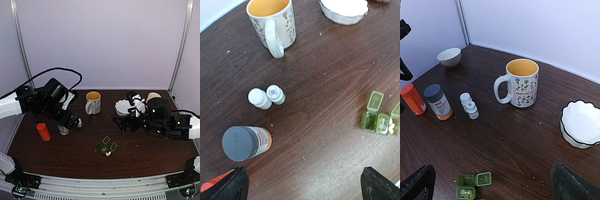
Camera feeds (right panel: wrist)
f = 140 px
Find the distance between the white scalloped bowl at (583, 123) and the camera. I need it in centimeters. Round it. About 35cm.
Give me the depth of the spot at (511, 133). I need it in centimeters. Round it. 36cm from the camera.
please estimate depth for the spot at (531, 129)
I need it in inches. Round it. The depth is 15in.
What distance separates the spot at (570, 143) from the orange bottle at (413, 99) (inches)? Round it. Just about 18in.
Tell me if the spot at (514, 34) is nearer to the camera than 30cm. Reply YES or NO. NO
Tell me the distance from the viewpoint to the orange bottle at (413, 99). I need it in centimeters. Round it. I'd estimate 39cm.
